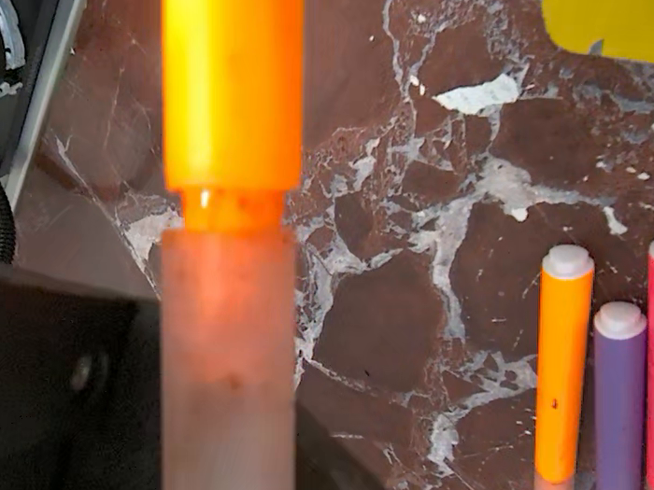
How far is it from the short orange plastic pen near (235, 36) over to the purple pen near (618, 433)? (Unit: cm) 23.3 centimetres.
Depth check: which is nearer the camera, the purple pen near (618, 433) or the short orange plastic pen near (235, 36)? The short orange plastic pen.
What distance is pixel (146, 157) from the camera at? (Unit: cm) 32.0 centimetres.
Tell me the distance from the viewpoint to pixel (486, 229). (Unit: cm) 24.8 centimetres.
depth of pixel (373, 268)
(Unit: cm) 28.2 centimetres.
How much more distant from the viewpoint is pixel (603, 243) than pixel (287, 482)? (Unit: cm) 16.2 centimetres.
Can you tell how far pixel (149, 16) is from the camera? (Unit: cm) 27.7 centimetres.
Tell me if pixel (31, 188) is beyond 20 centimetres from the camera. Yes.
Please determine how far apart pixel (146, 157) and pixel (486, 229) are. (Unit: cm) 17.2 centimetres.
